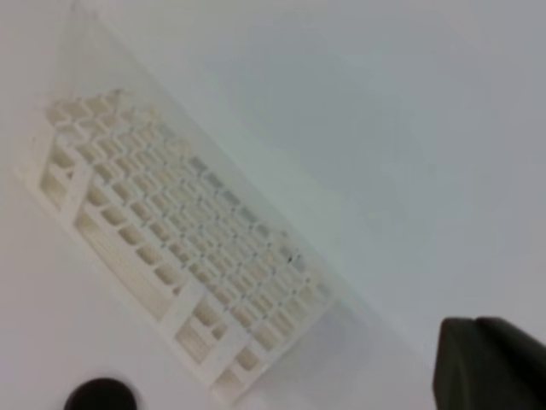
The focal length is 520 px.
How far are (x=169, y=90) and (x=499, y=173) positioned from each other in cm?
35.1

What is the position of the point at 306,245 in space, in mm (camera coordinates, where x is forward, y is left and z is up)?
(507, -42, -25)

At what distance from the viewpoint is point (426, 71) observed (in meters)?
0.405

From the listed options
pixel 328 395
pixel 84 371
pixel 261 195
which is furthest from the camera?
pixel 261 195

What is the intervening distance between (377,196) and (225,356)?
21.4 centimetres

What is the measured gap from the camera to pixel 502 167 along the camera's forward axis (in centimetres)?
39.3

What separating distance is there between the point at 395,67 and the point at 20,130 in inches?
12.24

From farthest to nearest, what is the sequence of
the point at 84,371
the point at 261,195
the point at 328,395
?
the point at 261,195
the point at 328,395
the point at 84,371

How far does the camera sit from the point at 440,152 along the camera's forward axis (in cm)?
41.6

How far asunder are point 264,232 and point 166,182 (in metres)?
0.081

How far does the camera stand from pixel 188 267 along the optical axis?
0.331 meters

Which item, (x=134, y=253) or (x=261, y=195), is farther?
(x=261, y=195)

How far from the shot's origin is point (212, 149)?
0.544 m

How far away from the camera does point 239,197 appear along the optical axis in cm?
40.2

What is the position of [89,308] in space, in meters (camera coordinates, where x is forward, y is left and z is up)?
(0.343, 0.115, -0.058)

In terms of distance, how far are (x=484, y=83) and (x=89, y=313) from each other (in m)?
0.321

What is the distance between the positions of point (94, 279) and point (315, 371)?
0.182 metres

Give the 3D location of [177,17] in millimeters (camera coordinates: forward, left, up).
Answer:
(548, 90, 212)

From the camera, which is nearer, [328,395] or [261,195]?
[328,395]

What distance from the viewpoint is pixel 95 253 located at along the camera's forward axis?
36.5 centimetres

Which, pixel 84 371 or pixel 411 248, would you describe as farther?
pixel 411 248

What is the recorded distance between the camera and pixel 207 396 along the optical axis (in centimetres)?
34.7

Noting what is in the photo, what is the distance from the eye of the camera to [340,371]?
1.390 feet
